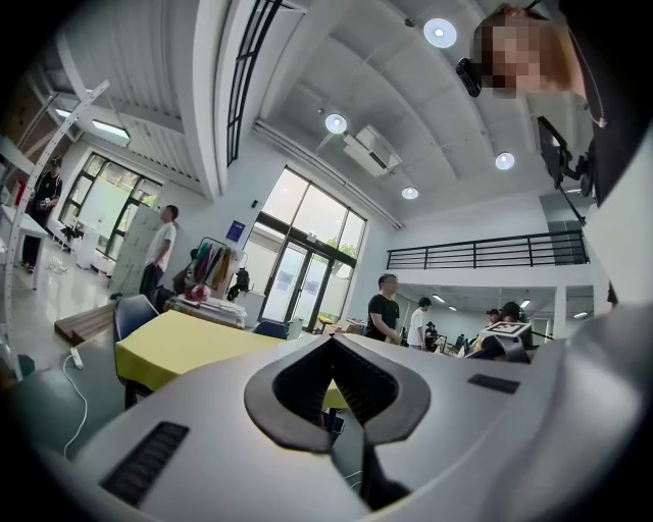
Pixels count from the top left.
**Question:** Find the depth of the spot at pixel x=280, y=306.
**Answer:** It's 13.1 feet away.

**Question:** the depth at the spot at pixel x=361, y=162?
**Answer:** 13.6 feet.

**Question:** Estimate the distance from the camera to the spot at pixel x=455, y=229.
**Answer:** It's about 13.1 feet away.

